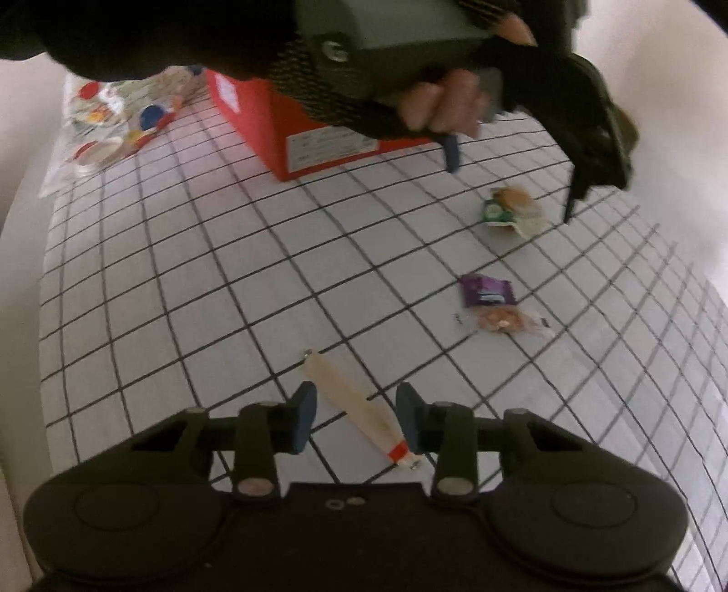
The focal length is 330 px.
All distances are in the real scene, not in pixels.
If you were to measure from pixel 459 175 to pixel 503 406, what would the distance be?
0.225m

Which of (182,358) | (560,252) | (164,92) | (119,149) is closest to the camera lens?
(182,358)

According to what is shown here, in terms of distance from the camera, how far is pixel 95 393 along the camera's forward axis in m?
0.162

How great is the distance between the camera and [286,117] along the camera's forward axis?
0.747 ft

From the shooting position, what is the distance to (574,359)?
0.197 m

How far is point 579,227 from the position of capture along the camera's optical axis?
0.914 feet

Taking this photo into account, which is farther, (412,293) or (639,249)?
(639,249)

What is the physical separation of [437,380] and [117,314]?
0.216 metres

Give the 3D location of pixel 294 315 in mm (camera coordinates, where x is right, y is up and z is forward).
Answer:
(-38, -3, 204)

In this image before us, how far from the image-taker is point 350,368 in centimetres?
18.7

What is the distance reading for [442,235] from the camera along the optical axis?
251mm

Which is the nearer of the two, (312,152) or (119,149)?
(312,152)

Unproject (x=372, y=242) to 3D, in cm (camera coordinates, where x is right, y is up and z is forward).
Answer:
(1.2, 4.8, 24.1)

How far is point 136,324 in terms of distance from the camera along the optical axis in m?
0.191

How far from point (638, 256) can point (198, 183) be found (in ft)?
1.487

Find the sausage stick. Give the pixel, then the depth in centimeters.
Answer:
(359, 410), 17.2 centimeters

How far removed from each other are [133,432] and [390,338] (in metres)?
0.163

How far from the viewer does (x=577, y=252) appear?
25.7 cm
